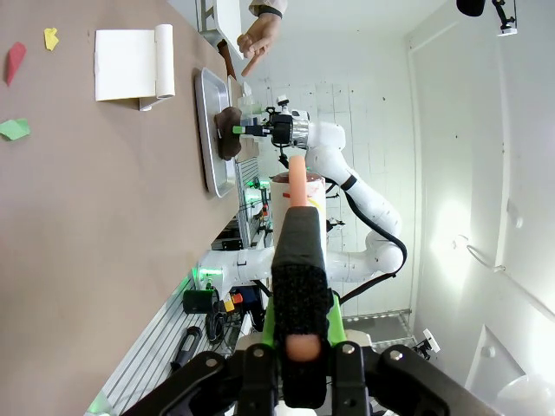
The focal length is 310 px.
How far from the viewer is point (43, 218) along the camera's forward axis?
252 millimetres

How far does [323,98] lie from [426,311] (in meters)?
3.01

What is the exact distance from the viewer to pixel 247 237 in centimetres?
226.5

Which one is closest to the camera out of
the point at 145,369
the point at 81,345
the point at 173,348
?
the point at 81,345

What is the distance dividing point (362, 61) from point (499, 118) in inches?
84.20

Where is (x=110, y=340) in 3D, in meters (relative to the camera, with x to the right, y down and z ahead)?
(-0.213, 0.163, 0.341)

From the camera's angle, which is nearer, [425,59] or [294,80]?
[425,59]

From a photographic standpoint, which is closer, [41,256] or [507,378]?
[41,256]

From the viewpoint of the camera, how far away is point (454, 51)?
91.08 inches

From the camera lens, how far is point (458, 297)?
2.75 meters

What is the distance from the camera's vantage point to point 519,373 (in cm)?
160.5

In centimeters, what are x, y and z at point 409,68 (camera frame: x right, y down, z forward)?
(168.1, -184.2, 347.2)

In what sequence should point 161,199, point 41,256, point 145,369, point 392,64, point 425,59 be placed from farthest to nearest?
point 392,64
point 425,59
point 145,369
point 161,199
point 41,256

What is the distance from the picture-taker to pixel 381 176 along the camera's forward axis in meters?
3.82

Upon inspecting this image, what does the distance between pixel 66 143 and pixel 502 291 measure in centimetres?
269.7

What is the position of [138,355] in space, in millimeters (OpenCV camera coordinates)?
(-319, 328, 625)

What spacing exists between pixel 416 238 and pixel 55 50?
4.25 meters

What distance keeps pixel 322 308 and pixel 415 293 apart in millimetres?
4476

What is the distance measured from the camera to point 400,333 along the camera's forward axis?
12.678ft

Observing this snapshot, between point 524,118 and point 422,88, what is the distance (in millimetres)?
1840

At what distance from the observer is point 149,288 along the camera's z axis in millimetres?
471

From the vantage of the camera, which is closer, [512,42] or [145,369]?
[145,369]

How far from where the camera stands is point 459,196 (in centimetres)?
271.3
